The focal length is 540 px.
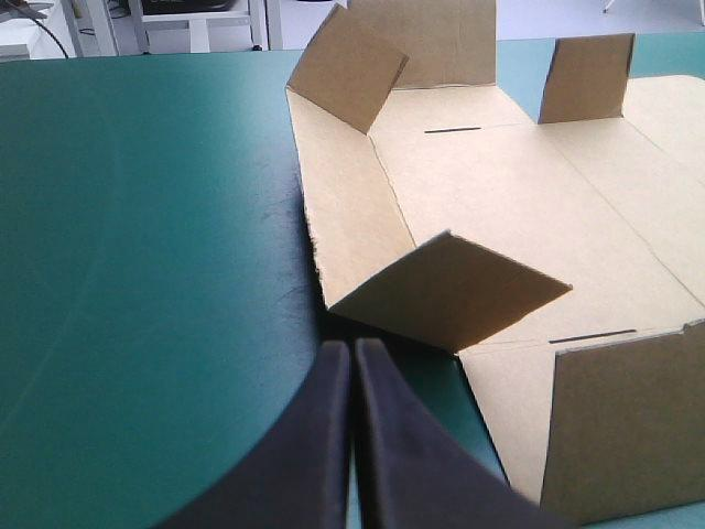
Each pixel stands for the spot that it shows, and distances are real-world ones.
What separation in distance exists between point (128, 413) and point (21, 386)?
66mm

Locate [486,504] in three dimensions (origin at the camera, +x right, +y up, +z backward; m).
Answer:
(0.016, -0.030, -0.062)

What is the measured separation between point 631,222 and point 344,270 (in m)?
0.264

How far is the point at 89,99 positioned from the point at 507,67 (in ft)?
1.618

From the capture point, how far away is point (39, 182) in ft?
1.523

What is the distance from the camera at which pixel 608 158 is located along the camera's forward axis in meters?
0.526

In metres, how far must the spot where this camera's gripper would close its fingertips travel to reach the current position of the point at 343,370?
0.021

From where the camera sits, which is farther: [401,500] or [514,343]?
[514,343]

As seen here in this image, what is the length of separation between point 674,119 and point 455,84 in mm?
237

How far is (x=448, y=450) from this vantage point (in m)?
0.076

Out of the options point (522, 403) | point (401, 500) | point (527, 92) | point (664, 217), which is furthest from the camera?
point (527, 92)

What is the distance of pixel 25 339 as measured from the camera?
33.5 centimetres

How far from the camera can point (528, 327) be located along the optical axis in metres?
0.356

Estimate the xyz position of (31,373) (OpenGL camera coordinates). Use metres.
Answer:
(-0.182, -0.078, -0.317)

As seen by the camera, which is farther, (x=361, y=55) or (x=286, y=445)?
(x=361, y=55)

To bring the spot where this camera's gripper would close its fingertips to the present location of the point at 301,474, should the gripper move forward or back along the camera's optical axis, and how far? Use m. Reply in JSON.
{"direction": "back", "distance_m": 0.051}

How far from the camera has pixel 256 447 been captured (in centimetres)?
7.7

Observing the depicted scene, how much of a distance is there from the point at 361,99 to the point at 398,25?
0.144 m

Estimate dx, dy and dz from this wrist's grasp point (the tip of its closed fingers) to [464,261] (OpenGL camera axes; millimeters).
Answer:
(54, 20, -139)

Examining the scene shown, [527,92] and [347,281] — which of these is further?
[527,92]

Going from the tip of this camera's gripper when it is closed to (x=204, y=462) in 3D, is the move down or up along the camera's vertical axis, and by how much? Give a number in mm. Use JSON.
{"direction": "down", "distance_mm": 83}

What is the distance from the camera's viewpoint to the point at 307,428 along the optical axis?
3.21 inches

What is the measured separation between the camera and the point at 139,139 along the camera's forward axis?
1.721 feet

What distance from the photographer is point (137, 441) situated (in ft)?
0.939

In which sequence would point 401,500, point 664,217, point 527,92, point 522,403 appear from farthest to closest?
point 527,92 → point 664,217 → point 522,403 → point 401,500

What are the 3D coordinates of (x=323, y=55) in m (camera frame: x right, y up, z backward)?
(-0.023, 0.165, -0.497)

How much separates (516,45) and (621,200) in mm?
364
